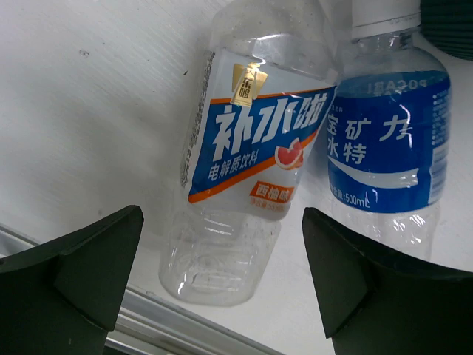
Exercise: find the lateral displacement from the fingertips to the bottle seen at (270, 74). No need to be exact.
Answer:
2 cm right
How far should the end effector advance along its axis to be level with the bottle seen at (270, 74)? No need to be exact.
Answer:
roughly 3 cm
